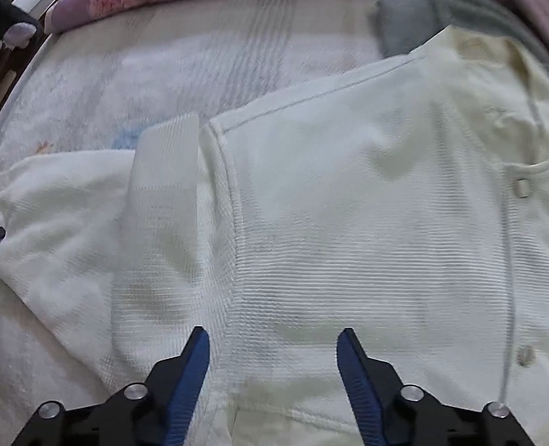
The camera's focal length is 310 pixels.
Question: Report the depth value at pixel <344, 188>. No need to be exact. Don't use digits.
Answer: eight inches

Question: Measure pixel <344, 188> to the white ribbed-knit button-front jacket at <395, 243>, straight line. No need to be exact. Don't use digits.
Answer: two inches

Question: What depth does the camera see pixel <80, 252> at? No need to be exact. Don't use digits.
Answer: nine inches

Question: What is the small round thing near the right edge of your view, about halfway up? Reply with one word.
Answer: Button

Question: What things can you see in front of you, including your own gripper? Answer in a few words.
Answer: White buttoned garment, faded patterned fabric, gripper fingers

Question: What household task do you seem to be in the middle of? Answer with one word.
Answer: Folding

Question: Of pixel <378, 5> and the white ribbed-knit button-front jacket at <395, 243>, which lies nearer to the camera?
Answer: the white ribbed-knit button-front jacket at <395, 243>

